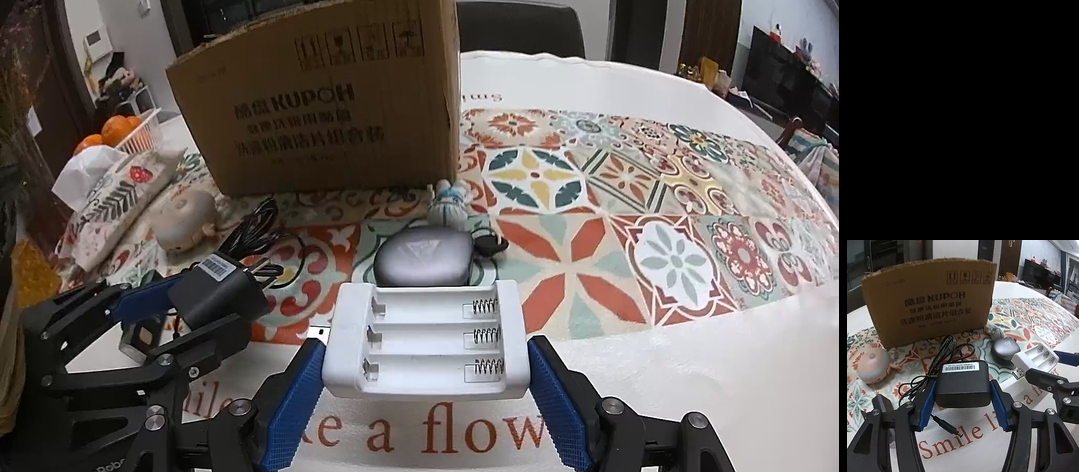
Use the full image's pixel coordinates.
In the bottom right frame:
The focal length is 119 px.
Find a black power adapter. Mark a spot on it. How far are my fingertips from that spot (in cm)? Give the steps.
Where the fingertips would meet: at (962, 383), depth ≈ 13.1 cm
Black power adapter: at (963, 385), depth ≈ 9.7 cm
Forward = object depth - fingertip depth = 9.7 - 13.1 = -3.4 cm
Right of the fingertips ≈ 0.1 cm
Down from the fingertips ≈ -0.7 cm
Total distance = √(forward² + right² + down²) = √((-3.4)² + 0.1² + (-0.7)²) = 3.5 cm
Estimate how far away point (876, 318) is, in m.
0.149
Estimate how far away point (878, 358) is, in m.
0.154
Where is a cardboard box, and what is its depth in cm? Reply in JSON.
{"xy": [929, 304], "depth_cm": 17.4}
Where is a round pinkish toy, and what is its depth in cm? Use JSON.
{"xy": [874, 365], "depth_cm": 14.5}
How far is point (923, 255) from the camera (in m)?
1.020
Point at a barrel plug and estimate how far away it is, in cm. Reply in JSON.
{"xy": [948, 425], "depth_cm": 9.9}
